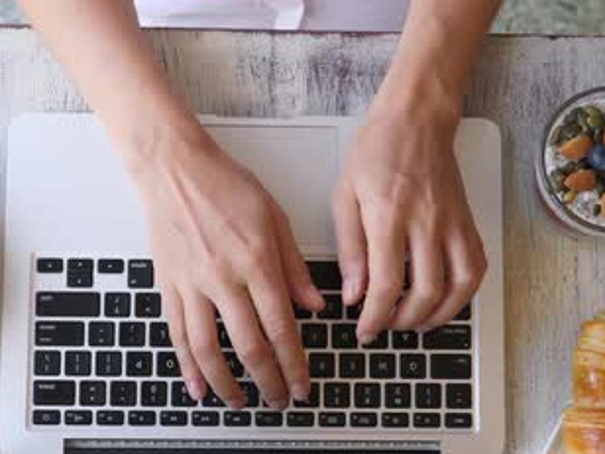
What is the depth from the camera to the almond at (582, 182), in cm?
69.5
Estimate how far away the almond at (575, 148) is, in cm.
69.6
